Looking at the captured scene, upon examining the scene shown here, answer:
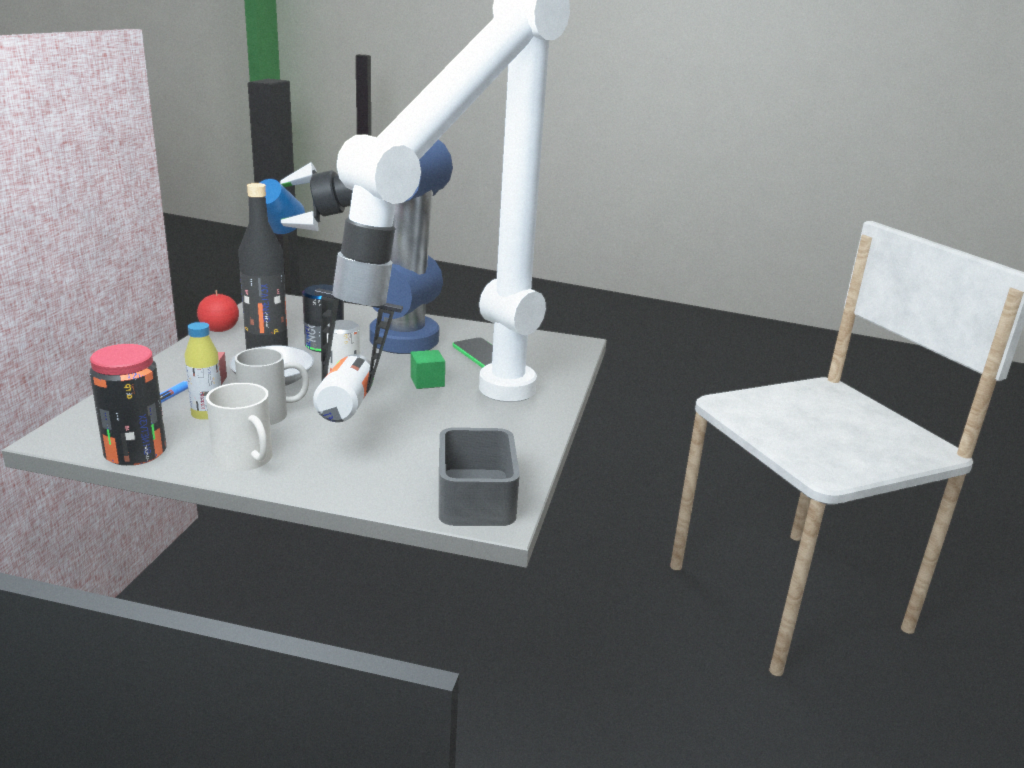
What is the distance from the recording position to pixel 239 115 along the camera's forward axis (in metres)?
4.431

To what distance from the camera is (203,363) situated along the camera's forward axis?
128.7cm

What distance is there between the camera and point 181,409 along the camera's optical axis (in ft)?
4.433

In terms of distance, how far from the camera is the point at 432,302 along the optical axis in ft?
12.341

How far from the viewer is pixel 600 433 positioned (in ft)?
8.994

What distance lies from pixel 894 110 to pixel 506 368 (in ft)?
8.672

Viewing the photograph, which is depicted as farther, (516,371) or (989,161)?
(989,161)

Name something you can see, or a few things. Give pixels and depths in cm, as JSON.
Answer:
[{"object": "mug", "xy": [239, 426], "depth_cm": 116.7}, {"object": "block", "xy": [427, 369], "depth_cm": 145.7}]

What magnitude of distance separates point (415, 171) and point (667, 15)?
2803 mm

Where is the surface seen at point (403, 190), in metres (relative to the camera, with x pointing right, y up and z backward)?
(-0.141, 0.251, -1.109)

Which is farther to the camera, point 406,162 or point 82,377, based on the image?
point 82,377

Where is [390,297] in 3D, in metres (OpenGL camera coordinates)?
(-0.223, 0.158, -1.566)

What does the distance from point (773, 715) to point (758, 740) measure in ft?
0.262

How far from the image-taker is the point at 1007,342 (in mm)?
1647

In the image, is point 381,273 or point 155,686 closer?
point 155,686

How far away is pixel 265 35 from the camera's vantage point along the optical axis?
4.068m

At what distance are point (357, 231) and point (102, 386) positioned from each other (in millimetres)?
398

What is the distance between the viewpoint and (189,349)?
4.213 feet
